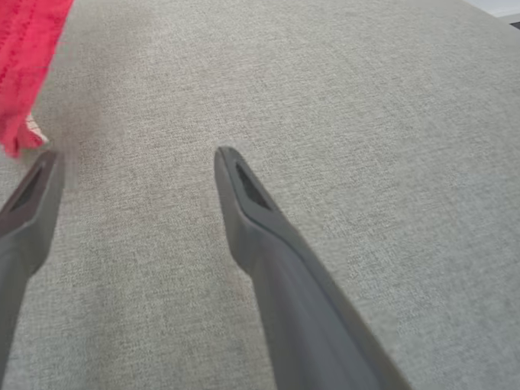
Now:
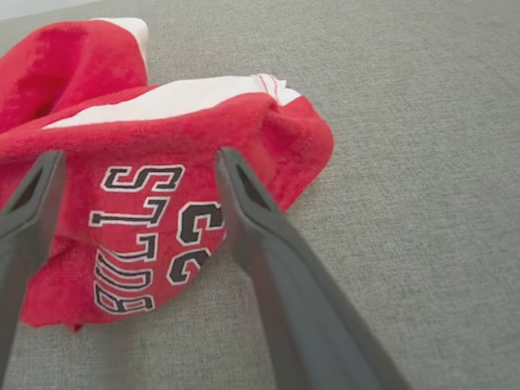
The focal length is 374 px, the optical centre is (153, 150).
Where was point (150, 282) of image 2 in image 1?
hidden
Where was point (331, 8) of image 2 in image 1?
[215, 3]
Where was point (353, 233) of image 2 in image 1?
[206, 198]
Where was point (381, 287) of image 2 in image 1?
[224, 241]
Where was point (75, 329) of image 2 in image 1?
out of view
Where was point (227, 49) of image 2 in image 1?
[116, 42]
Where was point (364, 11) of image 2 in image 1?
[242, 6]
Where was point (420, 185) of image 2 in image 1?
[265, 153]
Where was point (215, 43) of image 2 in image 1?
[107, 37]
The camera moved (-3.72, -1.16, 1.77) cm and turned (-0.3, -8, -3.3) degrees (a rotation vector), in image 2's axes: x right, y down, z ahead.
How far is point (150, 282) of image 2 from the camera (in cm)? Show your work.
Match in image 1: hidden, so can't triangulate
Depth ≈ 14.1 cm
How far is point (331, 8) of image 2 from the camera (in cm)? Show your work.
Match in image 1: (215, 3)
Lens distortion: small
Without the rotation = (215, 3) rotated by (0.3, 8, 3.3) degrees = (279, 1)
Disparity in x = 279 - 331 = -52 px
Pixels from centre = 279 - 153 = 126 px
Depth = (focal length * move right - pixels from centre * move ahead) / disparity = (374 * (-3.72) - 126 * 1.77) / (-52) = (-1391.28 - 223.02) / (-52) = -1614.3 / (-52) = 31.0 cm
